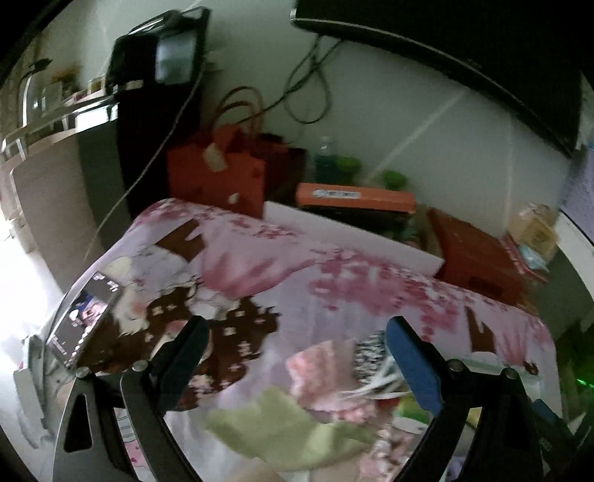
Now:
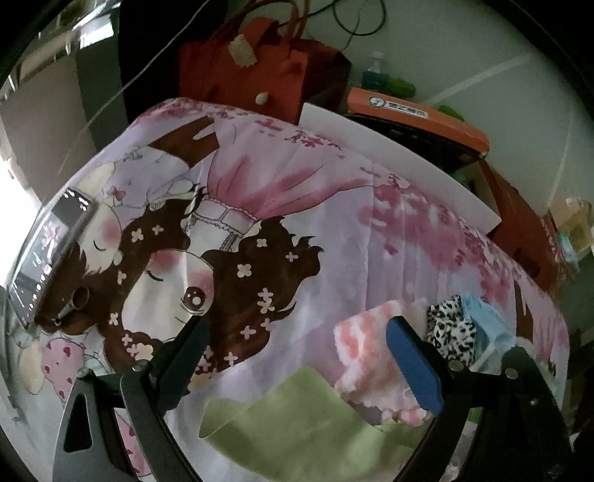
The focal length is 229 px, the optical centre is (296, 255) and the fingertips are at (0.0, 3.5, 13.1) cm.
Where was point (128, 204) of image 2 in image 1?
[148, 289]
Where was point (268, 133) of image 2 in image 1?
[240, 231]
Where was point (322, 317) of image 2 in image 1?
[281, 357]
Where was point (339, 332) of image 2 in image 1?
[289, 361]
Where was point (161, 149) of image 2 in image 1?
[165, 248]
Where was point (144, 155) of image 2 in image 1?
[153, 253]
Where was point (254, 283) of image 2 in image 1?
[237, 338]
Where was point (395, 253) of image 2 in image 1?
[336, 310]
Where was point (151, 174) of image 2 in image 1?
[161, 268]
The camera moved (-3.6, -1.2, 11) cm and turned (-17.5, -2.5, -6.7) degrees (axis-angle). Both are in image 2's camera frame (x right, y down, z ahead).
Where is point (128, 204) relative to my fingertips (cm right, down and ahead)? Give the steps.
In image 1: (148, 289)
Lens distortion: too large to triangulate
Depth by eye ~ 18.0 cm
Right of the camera ~ -16.8 cm
Down from the camera ~ -5.1 cm
Offset = (right, down, depth) - fingertips = (-16.8, -5.1, 18.0) - (0.0, 3.5, 13.1) = (-16.8, -8.6, 4.9) cm
Is that point where the fingertips would close? no
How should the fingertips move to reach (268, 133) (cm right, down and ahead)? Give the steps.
In image 1: (240, 231)
Lens distortion: too large to triangulate
Depth by eye ~ 29.4 cm
Right of the camera ~ -3.9 cm
Down from the camera ~ -17.5 cm
Offset = (right, down, depth) - fingertips = (-3.9, -17.5, 29.4) - (0.0, 3.5, 13.1) = (-3.9, -21.0, 16.3) cm
Is that point where the fingertips would close? no
